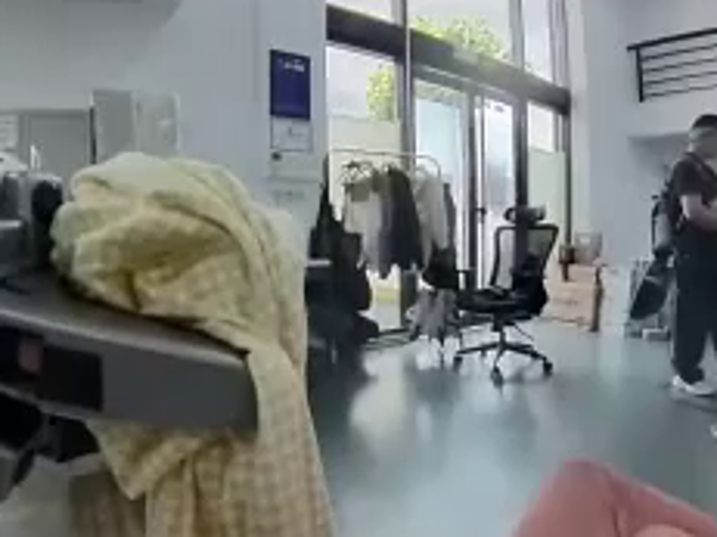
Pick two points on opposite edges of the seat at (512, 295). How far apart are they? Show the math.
Physical size ≈ 59.0 cm
Opposite edges: (461, 293), (544, 297)
Size in the image = √((544 − 461)² + (297 − 293)²) = 83 px
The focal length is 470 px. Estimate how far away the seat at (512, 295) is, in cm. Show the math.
Distance = focal length × physical size / size in the image = 470 × 59.0 / 83 = 334.1 cm
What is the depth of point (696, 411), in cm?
232.1
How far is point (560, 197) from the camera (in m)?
5.411
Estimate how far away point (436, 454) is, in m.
2.050
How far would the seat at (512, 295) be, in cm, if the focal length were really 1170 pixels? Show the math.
Distance = focal length × physical size / size in the image = 1170 × 59.0 / 83 = 831.7 cm
